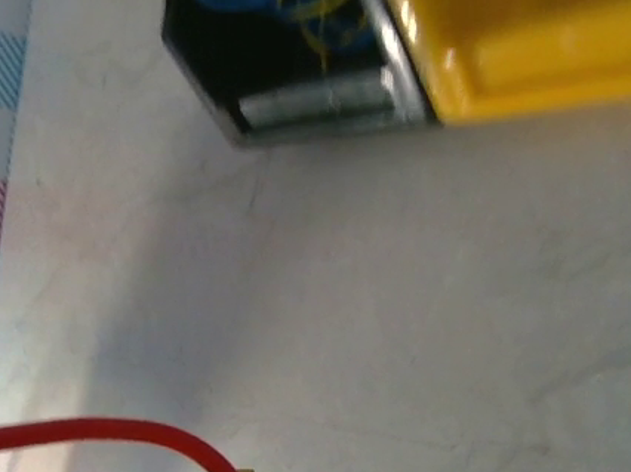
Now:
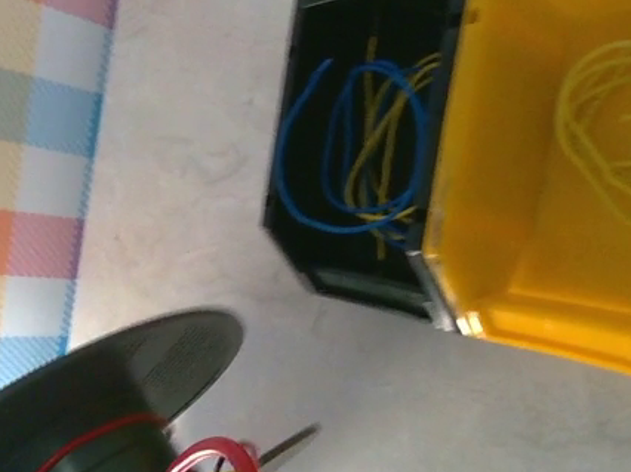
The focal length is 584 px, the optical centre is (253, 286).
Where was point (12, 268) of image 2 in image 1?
out of view
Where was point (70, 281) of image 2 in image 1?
out of view
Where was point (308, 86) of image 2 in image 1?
out of view
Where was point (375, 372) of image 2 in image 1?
[326, 242]
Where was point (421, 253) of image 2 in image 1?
out of view
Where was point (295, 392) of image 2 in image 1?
[229, 301]
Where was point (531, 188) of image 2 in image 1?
out of view
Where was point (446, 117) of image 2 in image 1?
out of view
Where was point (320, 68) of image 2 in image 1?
out of view
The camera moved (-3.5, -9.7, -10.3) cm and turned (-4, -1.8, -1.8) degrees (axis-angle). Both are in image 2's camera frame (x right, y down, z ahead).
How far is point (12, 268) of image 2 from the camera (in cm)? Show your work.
Same point in image 1: out of view, so can't triangulate
Depth by eye ≈ 78.5 cm
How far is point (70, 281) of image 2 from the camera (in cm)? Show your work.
Same point in image 1: out of view, so can't triangulate
Depth by eye ≈ 84.0 cm
